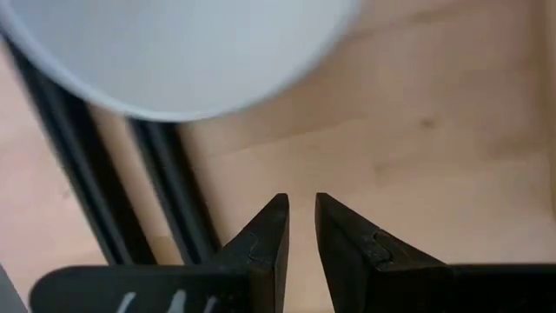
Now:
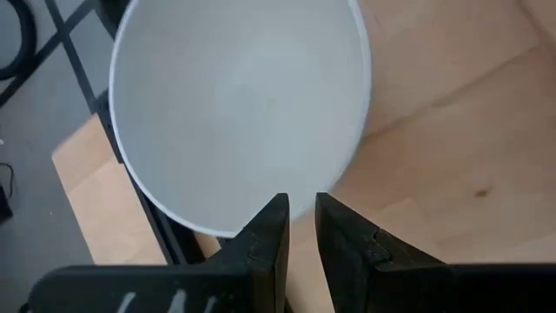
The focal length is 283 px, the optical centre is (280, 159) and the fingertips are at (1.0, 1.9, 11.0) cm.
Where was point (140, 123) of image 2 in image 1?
out of view
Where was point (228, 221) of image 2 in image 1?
[163, 106]
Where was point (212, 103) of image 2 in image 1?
out of view
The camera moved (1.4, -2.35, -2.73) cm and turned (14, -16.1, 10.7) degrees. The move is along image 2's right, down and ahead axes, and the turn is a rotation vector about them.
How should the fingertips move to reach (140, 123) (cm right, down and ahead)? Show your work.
Same point in image 1: out of view, so can't triangulate
Estimated depth ~ 17.6 cm
Right of the camera = (x - centre x) * depth / focal length = (140 - 280) * 17.6 / 283 = -8.7 cm
Down from the camera = (y - centre y) * depth / focal length = (123 - 159) * 17.6 / 283 = -2.2 cm
From the fingertips = (right, down, depth) - fingertips = (-8.7, -2.2, 17.6) - (1.0, 1.9, 11.0) = (-9.7, -4.1, 6.6) cm
Would closing now pinch that exact spot? no
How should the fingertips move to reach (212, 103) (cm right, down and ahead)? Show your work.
Same point in image 1: out of view, so can't triangulate
Estimated depth ~ 20.0 cm
Right of the camera = (x - centre x) * depth / focal length = (212 - 280) * 20.0 / 283 = -4.8 cm
Down from the camera = (y - centre y) * depth / focal length = (103 - 159) * 20.0 / 283 = -4.0 cm
From the fingertips = (right, down, depth) - fingertips = (-4.8, -4.0, 20.0) - (1.0, 1.9, 11.0) = (-5.8, -5.9, 9.0) cm
Would closing now pinch that exact spot? no
